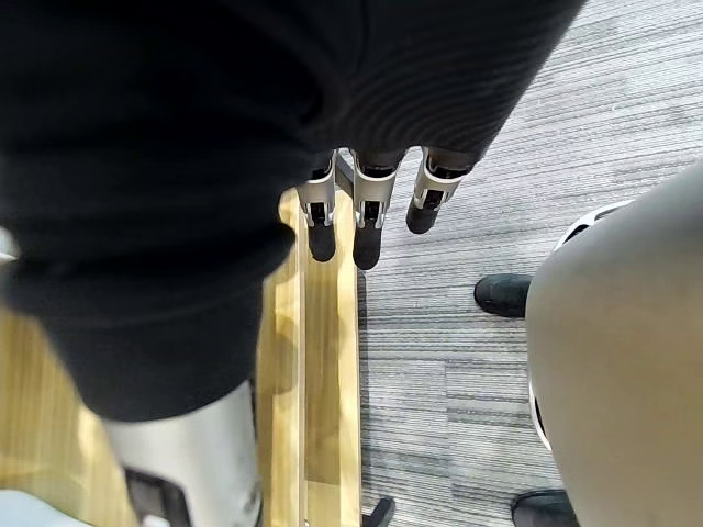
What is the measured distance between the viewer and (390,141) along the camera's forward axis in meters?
0.070

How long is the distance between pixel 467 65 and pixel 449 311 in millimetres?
520

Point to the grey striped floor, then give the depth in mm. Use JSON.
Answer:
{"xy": [461, 329], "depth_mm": 530}

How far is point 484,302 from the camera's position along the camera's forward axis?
510 mm

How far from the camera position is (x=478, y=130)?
7.3 cm

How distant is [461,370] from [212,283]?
538 mm

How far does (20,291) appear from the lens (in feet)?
0.142

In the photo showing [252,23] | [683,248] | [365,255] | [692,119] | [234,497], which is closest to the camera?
[252,23]

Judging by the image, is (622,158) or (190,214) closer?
(190,214)

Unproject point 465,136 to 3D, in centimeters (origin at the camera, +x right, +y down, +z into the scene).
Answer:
(2.8, -3.2, 7.4)

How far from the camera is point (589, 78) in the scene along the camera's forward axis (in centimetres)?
50.0

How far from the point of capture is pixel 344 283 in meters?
0.521

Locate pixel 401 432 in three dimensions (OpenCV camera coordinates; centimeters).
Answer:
(9.9, 25.7, 55.2)

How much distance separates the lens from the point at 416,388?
549mm

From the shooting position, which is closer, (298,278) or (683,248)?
(683,248)

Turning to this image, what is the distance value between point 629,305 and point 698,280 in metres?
0.018

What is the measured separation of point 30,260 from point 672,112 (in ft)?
2.270

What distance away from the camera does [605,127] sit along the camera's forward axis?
0.483m
